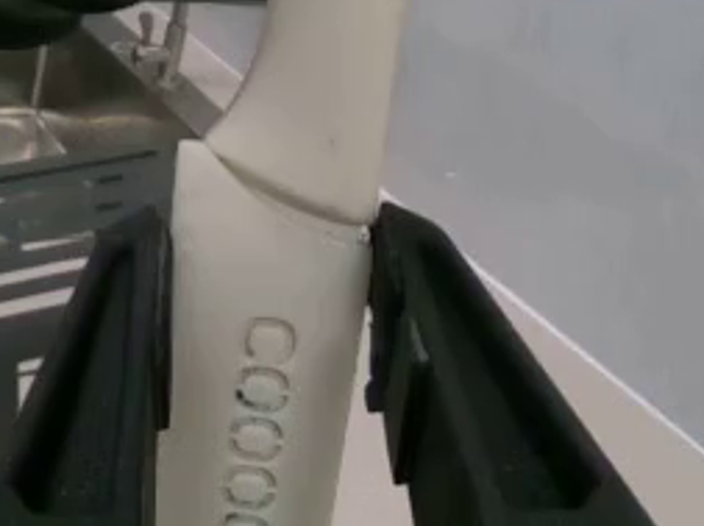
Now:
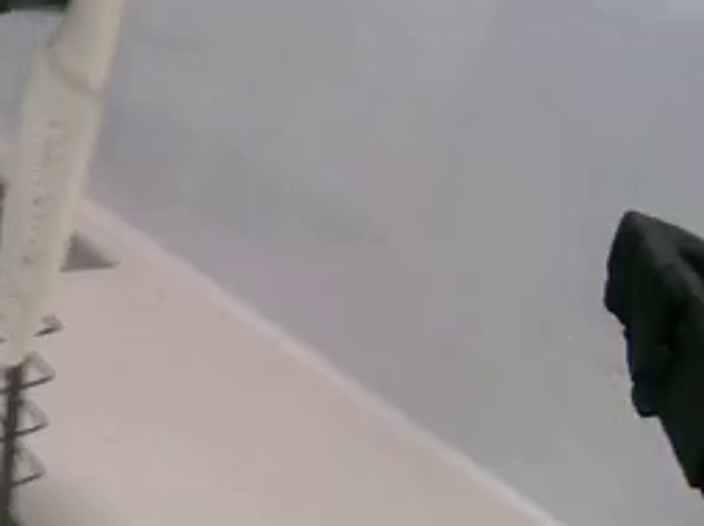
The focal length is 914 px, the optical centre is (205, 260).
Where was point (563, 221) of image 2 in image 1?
out of view
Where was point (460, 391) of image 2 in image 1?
out of view
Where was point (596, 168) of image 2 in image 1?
out of view
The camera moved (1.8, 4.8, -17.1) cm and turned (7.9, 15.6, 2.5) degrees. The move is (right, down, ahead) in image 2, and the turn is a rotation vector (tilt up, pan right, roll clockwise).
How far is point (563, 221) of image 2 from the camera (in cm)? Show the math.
Match in image 1: out of view, so can't triangulate
Depth by eye ≈ 72.2 cm
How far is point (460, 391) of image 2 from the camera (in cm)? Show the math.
Match in image 1: out of view, so can't triangulate
Depth by eye ≈ 80.2 cm
